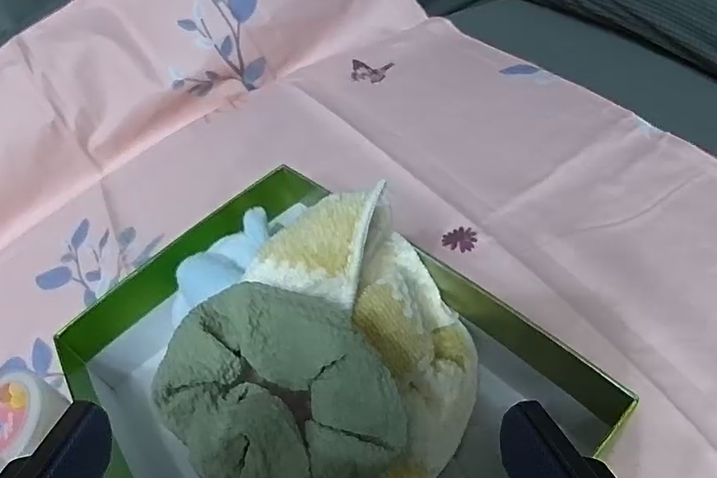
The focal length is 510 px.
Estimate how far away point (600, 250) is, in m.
0.311
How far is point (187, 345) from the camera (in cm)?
19.7
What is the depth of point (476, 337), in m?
0.267
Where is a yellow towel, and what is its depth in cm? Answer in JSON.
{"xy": [341, 250], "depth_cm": 21.7}
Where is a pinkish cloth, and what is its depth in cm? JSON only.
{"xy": [71, 153], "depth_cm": 58.7}
